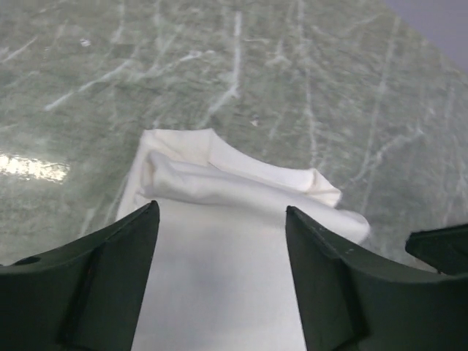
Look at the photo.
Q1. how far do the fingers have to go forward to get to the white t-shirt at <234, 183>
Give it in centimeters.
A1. Looks like 6.9 cm.

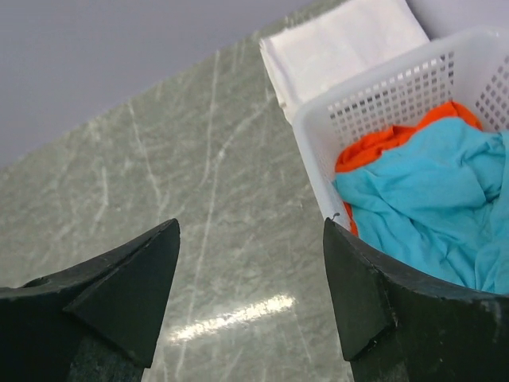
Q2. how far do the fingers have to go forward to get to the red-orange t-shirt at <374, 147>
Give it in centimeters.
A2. Looks like 23.6 cm.

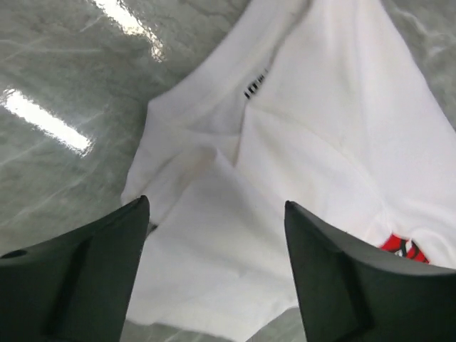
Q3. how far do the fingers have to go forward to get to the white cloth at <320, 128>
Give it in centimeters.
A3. Looks like 11.4 cm.

